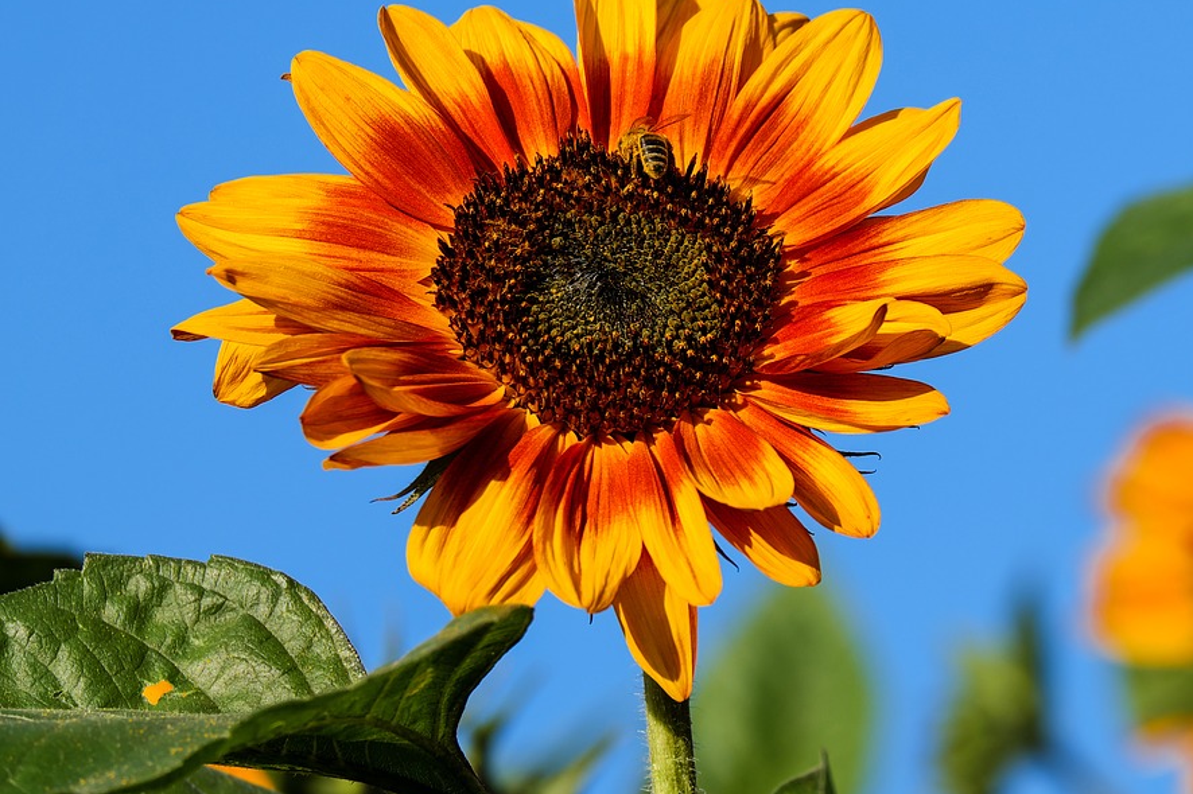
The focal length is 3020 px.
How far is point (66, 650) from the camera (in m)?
0.510
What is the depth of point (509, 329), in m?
0.541
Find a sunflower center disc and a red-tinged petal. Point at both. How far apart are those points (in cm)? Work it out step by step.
Sunflower center disc: pixel (607, 290), depth ≈ 55.3 cm
Red-tinged petal: pixel (311, 226), depth ≈ 54.1 cm
Difference in the image plane ≈ 5.3 cm
Depth difference = 55.3 - 54.1 = 1.2 cm
Straight-line distance = sqrt(difference in the image plane^2 + depth difference^2) = sqrt(5.3^2 + 1.2^2) = 5.4 cm
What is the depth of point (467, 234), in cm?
55.2
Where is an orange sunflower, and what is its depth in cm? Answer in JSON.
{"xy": [609, 294], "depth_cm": 55.2}
